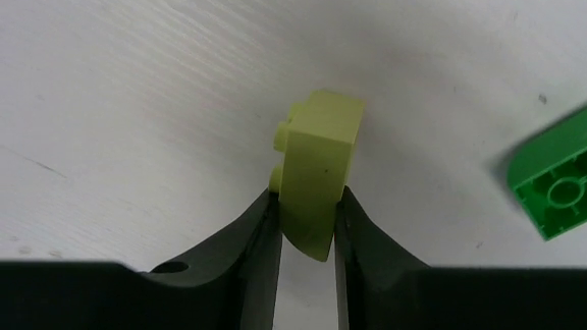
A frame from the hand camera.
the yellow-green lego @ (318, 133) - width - 2.0 cm.
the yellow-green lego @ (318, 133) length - 5.3 cm.
